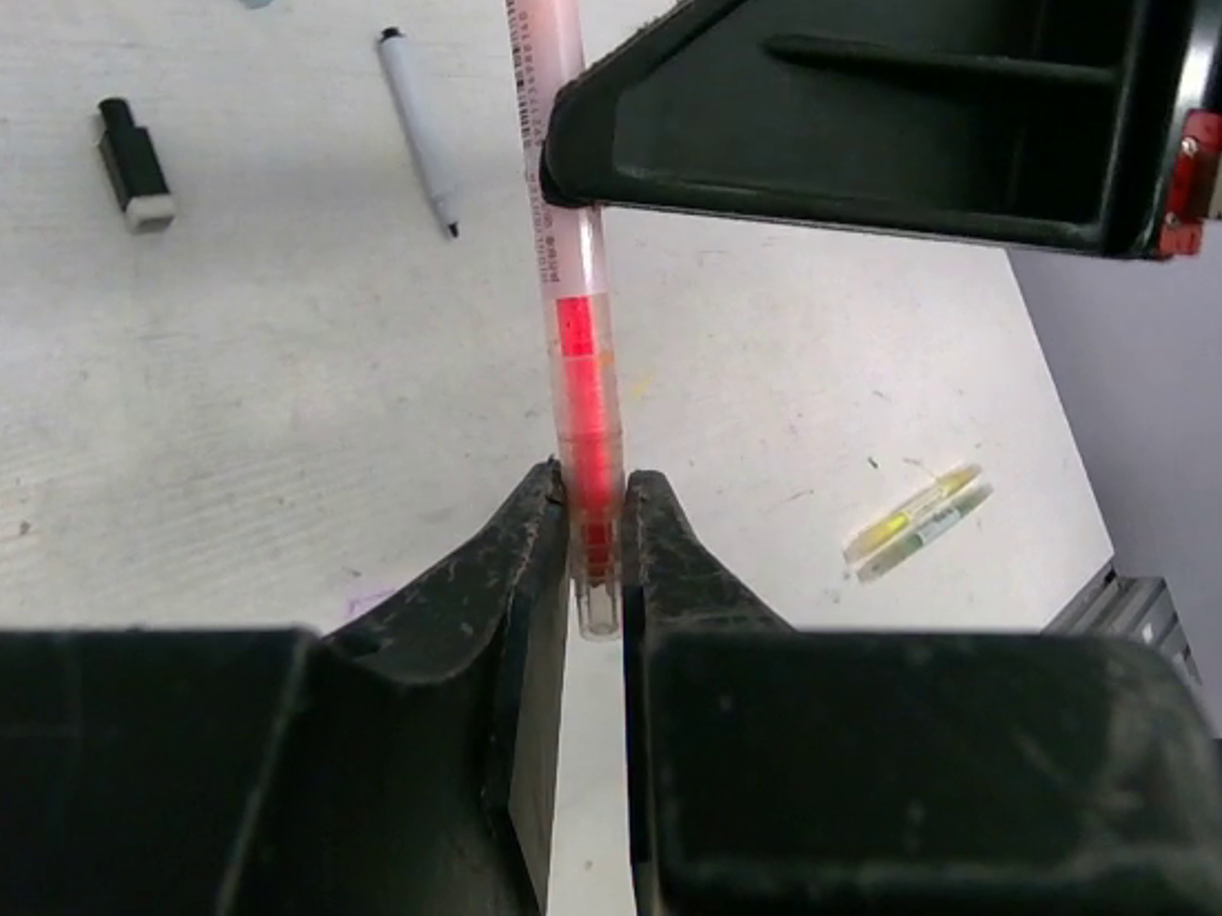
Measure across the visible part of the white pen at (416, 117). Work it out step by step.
True size ≈ 8.6 cm
Opposite edges: (388, 30), (454, 235)
Size in pixels = sqrt((454 - 388)^2 + (235 - 30)^2) = 215 px
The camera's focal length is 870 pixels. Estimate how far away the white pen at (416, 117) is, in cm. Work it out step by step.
Depth = focal length * true size / size in pixels = 870 * 8.6 / 215 = 34.8 cm
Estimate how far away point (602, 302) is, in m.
0.128
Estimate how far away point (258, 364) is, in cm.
28.7
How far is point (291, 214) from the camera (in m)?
0.308
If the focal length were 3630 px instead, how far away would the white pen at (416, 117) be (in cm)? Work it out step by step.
Depth = focal length * true size / size in pixels = 3630 * 8.6 / 215 = 145.2 cm
